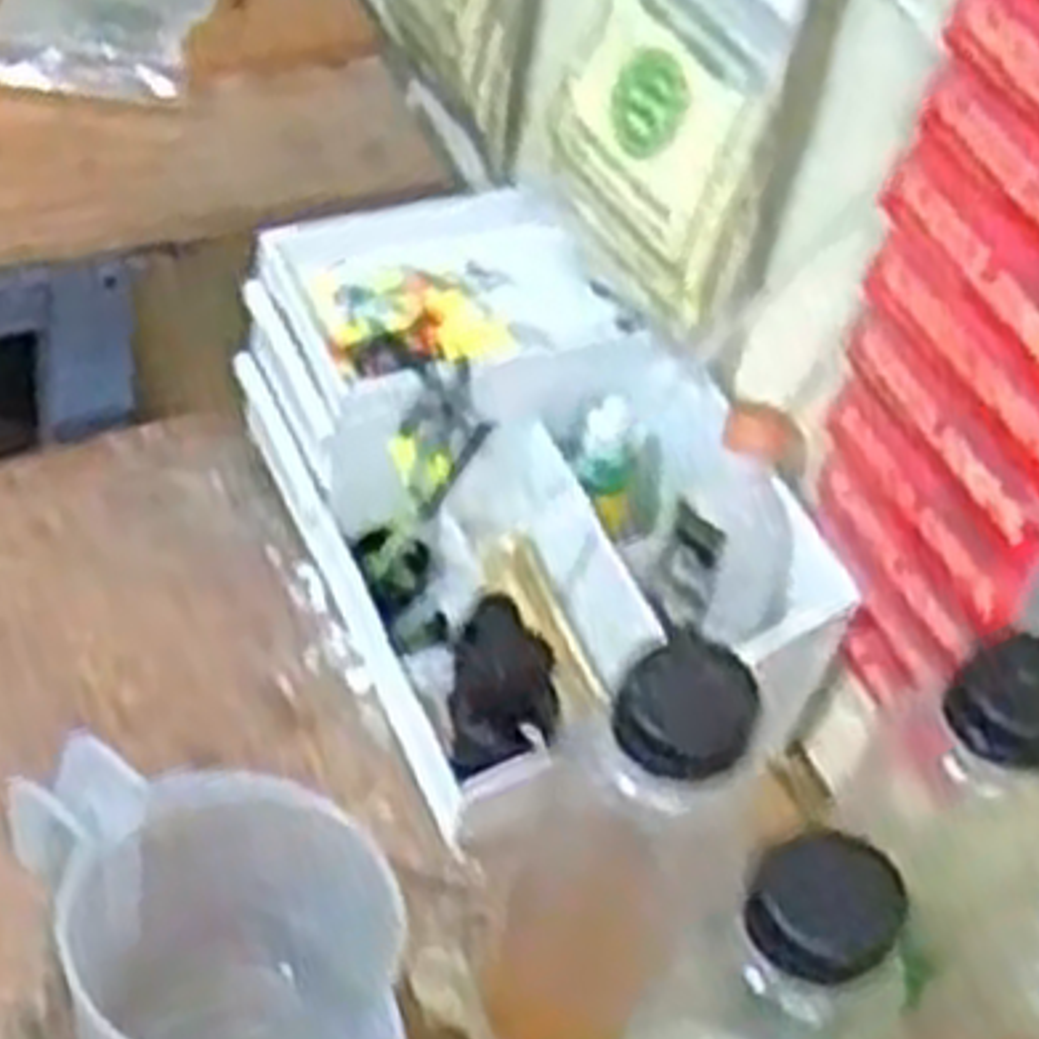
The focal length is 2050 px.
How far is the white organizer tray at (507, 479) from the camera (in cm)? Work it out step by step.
Edges: (474, 192), (768, 761)
Real span ≈ 24.5 cm
Apparent span = √((768 − 474)² + (761 − 192)²) = 640 px
Distance = focal length × real span / apparent span = 2050 × 24.5 / 640 = 78.5 cm
